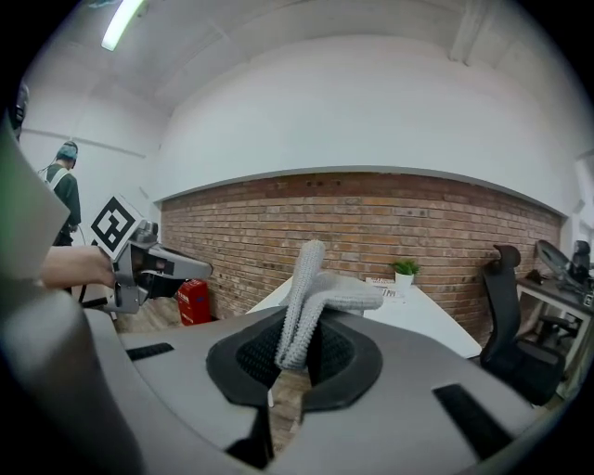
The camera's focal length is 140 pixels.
(1) Depth ordering question: the cloth @ x=310, y=297 in front of the surface at x=314, y=217 relative to the camera?
Solution: yes
(2) Depth ordering question: the surface at x=226, y=178 in front of the surface at x=377, y=266 relative to the camera?
Solution: no
(3) Depth ordering question: the surface at x=251, y=302 in front of the surface at x=340, y=136 relative to the camera?
Solution: no
(4) Tell me the distance from the viewpoint to the surface at x=286, y=109. Tell me briefly.
Solution: 79.6 cm.
(5) Quick check: how far is the surface at x=251, y=302 from the cloth @ x=310, y=297? Tell me briefly.
Solution: Approximately 121.9 cm.
(6) Compute the depth of the surface at x=288, y=288 in camera coordinates. Tell me briefly.
Solution: 72.2 cm.
